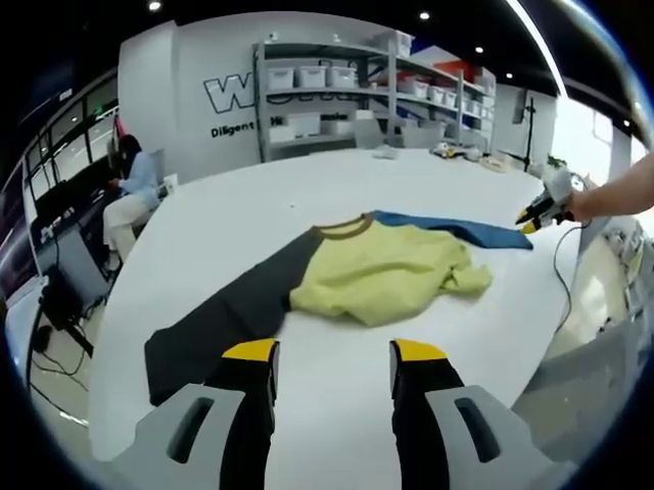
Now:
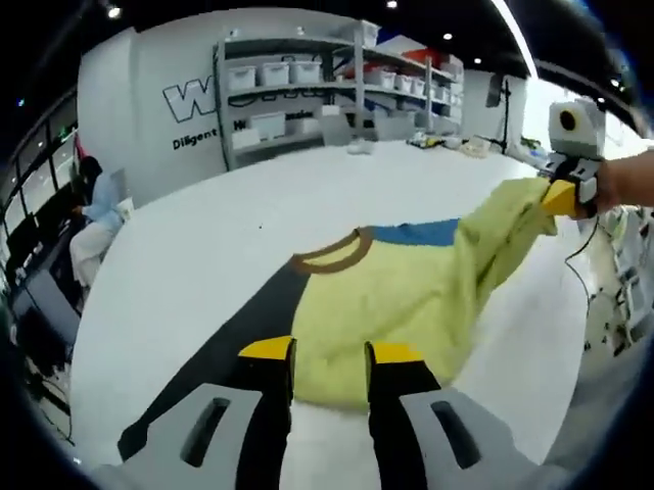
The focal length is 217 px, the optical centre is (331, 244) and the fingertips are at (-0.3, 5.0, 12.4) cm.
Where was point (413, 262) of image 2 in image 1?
[402, 239]
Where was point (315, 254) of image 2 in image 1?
[329, 227]
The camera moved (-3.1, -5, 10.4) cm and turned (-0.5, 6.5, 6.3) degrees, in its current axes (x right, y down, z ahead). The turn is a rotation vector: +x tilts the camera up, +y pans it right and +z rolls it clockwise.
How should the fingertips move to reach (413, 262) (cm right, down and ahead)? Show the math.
In image 1: (402, 239)
Lens distortion: small
Corrected for the turn = (402, 239) rotated by (0.5, -6.5, -6.3) degrees = (375, 231)
Shift in x = 375 − 413 = -38 px
Pixels from centre = 375 − 331 = 44 px
Depth = (focal length × move right − pixels from centre × move ahead) / shift = (217 × (-3.1) − 44 × 10.4) / (-38) = (-672.7 − 457.6) / (-38) = -1130.3 / (-38) = 29.7 cm
Right of the camera ≈ 11.8 cm
Down from the camera ≈ 2.7 cm
From the fingertips = (right, down, depth) − fingertips = (11.8, 2.7, 29.7) − (-0.3, 5.0, 12.4) = (12.1, -2.3, 17.3) cm
Between the fingers? no
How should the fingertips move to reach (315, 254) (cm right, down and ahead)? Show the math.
In image 1: (329, 227)
Lens distortion: small
Corrected for the turn = (329, 227) rotated by (0.5, -6.5, -6.3) degrees = (302, 227)
Shift in y = 227 − 254 = -27 px
Pixels from centre = 227 − 244 = -17 px
Depth = (focal length × move down − pixels from centre × move ahead) / shift = (217 × (-5) − (-17) × 10.4) / (-27) = (-1085 − (-176.8)) / (-27) = -908.2 / (-27) = 33.6 cm
Right of the camera = (x − centre x) × depth / focal length = (315 − 331) × 33.6 / 217 = -2.5 cm
Down from the camera = (y − centre y) × depth / focal length = (254 − 244) × 33.6 / 217 = 1.5 cm
From the fingertips = (right, down, depth) − fingertips = (-2.5, 1.5, 33.6) − (-0.3, 5.0, 12.4) = (-2.2, -3.5, 21.2) cm
Between the fingers? no
